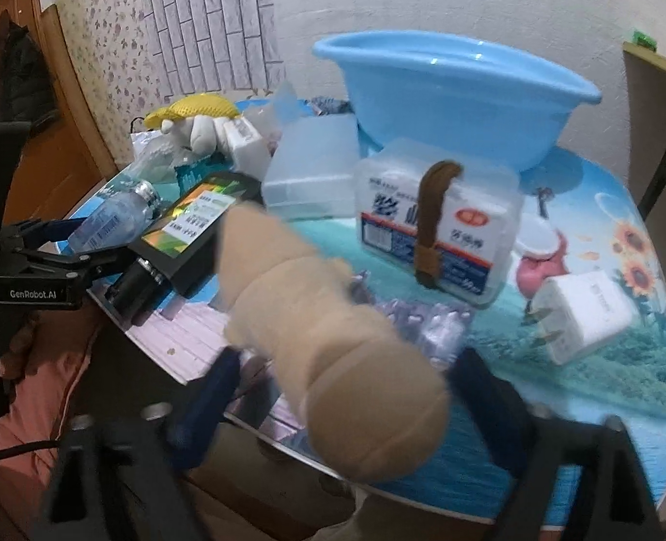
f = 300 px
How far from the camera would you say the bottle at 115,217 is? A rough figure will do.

roughly 17 cm

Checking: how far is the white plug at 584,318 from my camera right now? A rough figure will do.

roughly 9 cm

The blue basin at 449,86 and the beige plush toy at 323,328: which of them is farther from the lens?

the blue basin

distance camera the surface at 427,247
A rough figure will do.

roughly 12 cm

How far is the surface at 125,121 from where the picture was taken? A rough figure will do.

roughly 118 cm

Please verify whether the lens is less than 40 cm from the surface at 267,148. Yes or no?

yes

